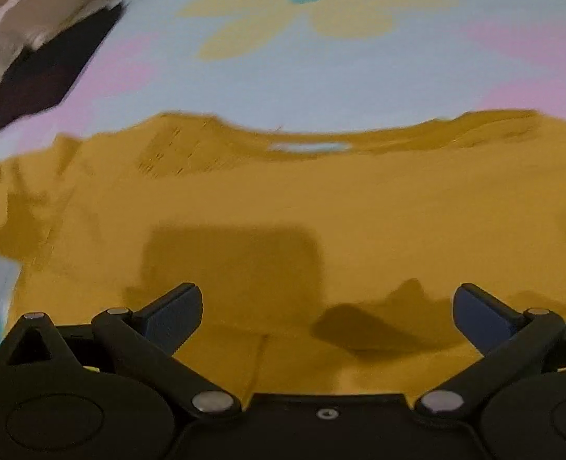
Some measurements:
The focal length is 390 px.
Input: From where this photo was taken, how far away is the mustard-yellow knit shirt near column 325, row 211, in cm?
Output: 20.2 centimetres
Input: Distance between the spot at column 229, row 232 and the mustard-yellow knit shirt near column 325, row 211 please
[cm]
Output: 5.3 centimetres
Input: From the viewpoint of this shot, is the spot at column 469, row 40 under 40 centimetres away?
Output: yes
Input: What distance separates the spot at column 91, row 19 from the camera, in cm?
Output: 47.3 centimetres
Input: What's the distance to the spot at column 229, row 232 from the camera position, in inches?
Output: 8.4 inches
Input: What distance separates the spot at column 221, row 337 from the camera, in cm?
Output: 18.2 centimetres
